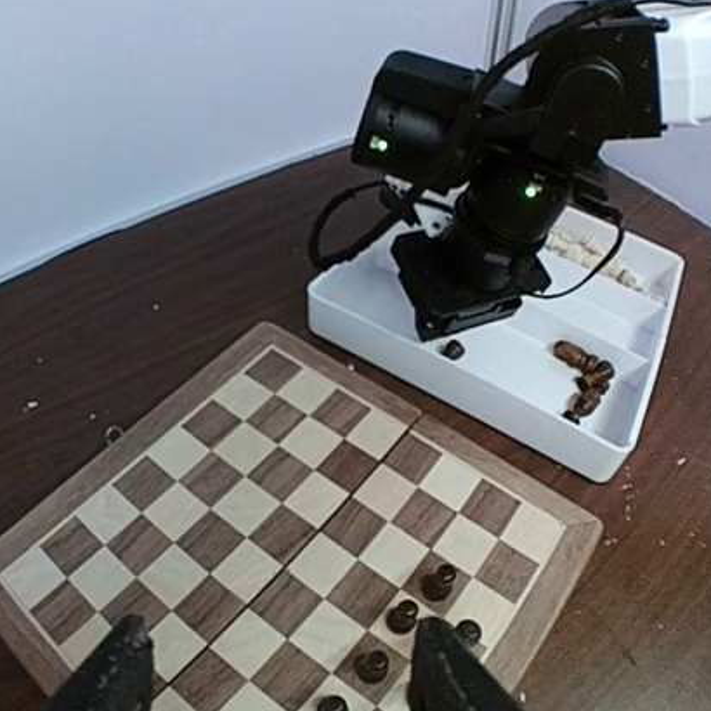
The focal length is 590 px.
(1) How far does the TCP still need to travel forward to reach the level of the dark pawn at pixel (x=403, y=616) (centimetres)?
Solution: About 12.5 centimetres
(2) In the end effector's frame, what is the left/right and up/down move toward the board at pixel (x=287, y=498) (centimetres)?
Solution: 0.3 centimetres right, 14.0 centimetres down
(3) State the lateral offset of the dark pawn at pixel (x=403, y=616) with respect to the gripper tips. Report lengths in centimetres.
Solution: 6.1 centimetres right
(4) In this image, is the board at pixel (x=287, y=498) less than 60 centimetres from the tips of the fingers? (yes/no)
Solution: Yes
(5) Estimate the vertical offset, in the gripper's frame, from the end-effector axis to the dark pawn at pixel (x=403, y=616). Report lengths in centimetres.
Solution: 14.9 centimetres down
